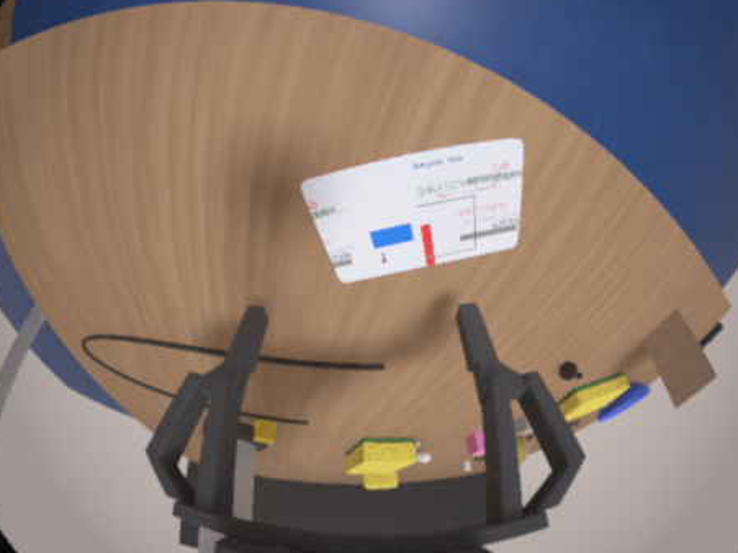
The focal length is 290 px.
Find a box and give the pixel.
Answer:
[678,359]

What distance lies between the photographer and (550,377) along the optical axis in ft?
0.804

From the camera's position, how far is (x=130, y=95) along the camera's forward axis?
0.219ft

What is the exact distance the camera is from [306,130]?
8.7 cm

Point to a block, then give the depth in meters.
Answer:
(264,431), 0.271 meters

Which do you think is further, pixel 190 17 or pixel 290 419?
pixel 290 419

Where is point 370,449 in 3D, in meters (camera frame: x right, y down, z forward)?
(0.000, 0.217, 0.317)

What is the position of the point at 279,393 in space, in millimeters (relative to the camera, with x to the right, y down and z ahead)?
(-78, 101, 226)

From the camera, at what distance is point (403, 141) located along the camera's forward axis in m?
0.091

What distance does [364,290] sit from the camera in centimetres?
14.1

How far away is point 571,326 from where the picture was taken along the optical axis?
180 millimetres

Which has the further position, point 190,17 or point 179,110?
point 179,110

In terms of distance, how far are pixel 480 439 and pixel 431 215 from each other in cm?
37.9

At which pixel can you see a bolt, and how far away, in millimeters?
[570, 372], 213 millimeters

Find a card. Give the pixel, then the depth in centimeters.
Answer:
(419,208), 11.0 centimeters

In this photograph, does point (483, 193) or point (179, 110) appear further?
point (483, 193)

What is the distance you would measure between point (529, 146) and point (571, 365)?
0.225 m

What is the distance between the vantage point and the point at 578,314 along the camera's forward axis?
0.170m

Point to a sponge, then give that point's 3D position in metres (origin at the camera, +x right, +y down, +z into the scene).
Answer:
(380, 455), at (0.012, 0.226, 0.314)

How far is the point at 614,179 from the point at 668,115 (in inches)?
56.09

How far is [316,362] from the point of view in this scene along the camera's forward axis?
0.185 m

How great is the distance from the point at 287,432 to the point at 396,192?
33.0cm
